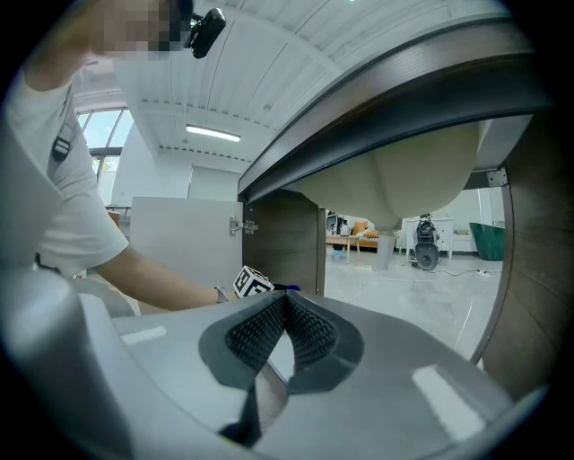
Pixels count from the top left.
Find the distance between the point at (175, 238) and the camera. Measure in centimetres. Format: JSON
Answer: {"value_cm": 34.7}
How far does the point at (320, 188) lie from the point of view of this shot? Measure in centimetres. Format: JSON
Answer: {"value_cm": 27.7}
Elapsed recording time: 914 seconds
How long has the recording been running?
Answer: 914 seconds
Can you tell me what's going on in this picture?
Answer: A gripper's camera looks through an open cabinet under a pale basin, while a person in a white T-shirt reaches in from the left in a bright room.
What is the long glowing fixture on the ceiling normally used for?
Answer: It is used to light up the room.
